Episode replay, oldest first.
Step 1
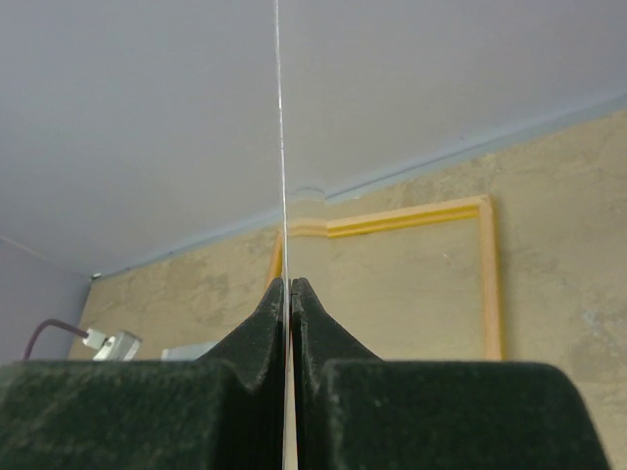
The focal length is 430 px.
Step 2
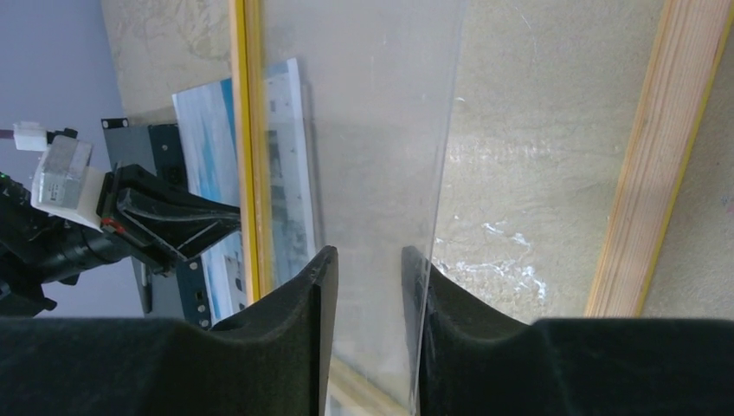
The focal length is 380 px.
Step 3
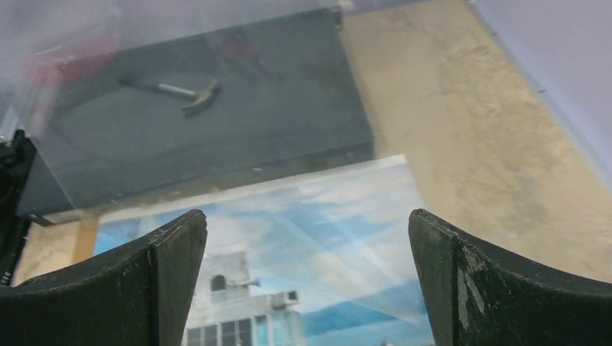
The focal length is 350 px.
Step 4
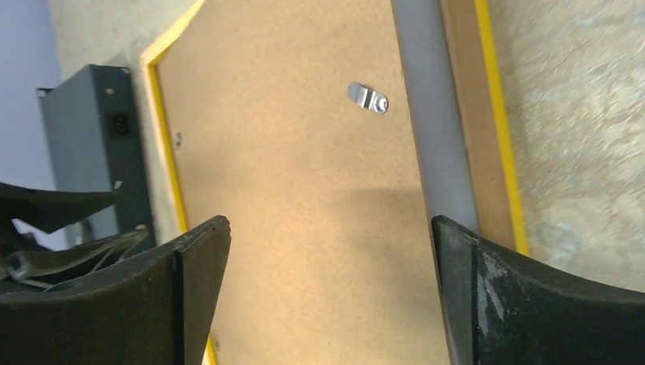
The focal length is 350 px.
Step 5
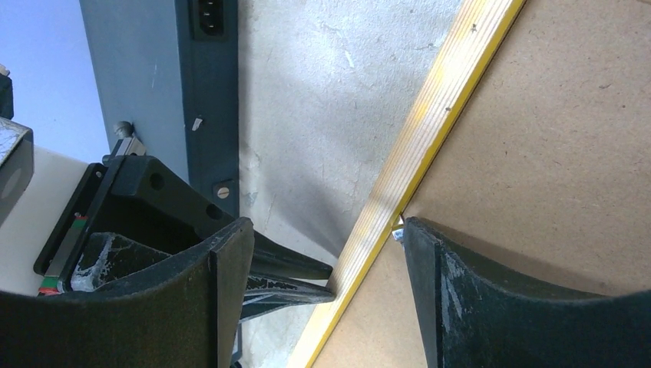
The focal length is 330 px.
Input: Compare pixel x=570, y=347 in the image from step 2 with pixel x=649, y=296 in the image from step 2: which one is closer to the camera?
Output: pixel x=570, y=347 in the image from step 2
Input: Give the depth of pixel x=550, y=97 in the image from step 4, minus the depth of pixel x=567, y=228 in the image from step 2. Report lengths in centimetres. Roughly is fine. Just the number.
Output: -3
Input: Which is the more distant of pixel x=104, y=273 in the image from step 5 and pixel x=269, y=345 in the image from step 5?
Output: pixel x=269, y=345 in the image from step 5
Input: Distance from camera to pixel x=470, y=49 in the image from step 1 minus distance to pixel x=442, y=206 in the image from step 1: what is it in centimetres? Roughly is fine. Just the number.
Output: -8
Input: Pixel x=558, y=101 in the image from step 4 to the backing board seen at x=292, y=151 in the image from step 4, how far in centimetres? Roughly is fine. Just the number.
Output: 15
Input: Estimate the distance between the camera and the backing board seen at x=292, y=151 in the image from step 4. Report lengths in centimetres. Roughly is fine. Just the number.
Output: 22
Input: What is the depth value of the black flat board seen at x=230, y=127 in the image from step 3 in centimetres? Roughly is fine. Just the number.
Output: 45
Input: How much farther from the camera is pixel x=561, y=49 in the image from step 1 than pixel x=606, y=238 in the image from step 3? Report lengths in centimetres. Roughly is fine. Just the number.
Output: 16
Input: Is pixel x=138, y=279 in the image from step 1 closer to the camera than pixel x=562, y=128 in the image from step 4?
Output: No
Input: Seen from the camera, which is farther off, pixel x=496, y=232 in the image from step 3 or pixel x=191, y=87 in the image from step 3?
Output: pixel x=191, y=87 in the image from step 3
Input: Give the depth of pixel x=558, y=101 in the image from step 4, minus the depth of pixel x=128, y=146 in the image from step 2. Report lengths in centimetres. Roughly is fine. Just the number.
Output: -43
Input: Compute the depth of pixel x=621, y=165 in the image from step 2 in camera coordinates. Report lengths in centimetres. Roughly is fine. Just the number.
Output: 16
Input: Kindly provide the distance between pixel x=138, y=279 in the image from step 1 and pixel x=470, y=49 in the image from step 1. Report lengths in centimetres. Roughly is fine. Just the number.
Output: 75
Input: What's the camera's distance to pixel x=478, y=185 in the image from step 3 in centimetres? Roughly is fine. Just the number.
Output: 40
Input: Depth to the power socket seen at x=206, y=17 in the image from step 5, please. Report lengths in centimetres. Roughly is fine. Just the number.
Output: 22
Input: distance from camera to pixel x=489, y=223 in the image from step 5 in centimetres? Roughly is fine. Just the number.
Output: 13
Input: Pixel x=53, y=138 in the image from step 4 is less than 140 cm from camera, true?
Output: Yes
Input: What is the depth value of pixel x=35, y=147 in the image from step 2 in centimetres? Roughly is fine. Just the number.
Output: 29
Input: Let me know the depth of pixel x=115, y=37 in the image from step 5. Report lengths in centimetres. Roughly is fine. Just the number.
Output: 31
